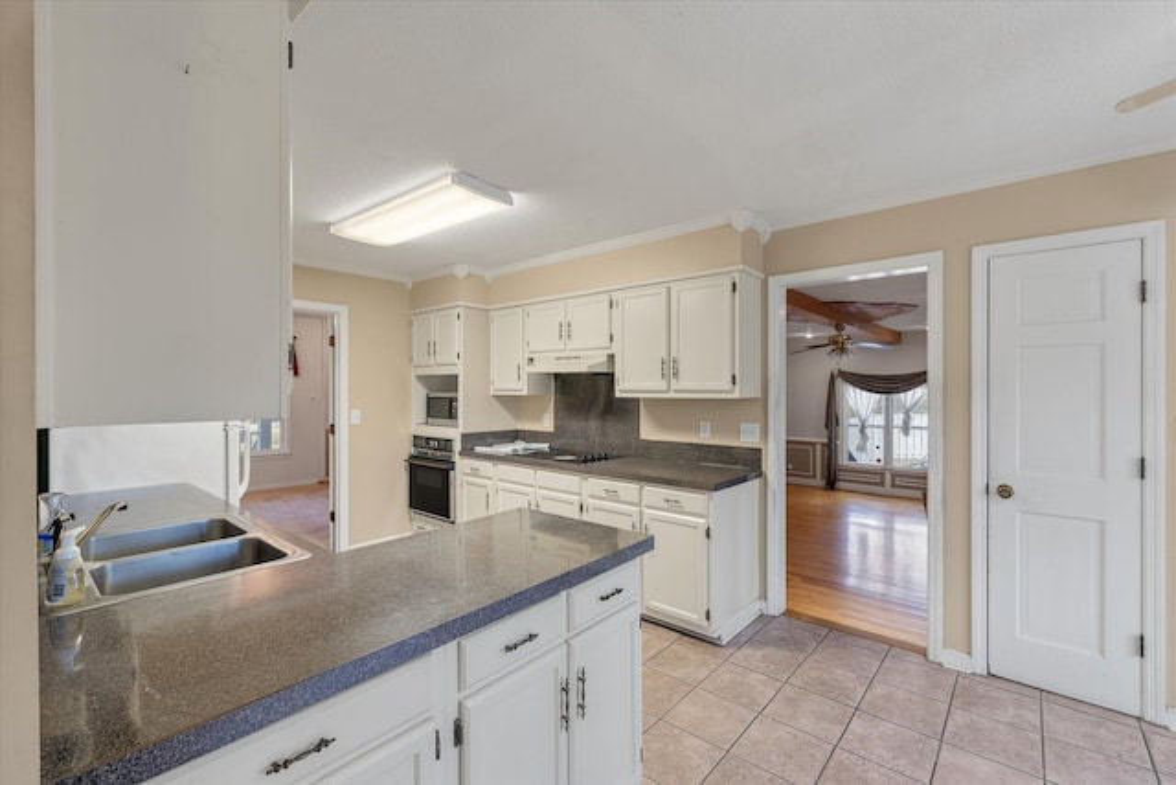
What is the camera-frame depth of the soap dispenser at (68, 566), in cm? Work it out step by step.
Edges: (66, 529), (65, 606)
Real size across the view ≈ 18.4 cm
Apparent size = sqrt((66 - 65)^2 + (606 - 529)^2) = 77 px
Focal length ≈ 530 px
Distance from the camera = focal length * real size / apparent size = 530 * 18.4 / 77 = 126.6 cm
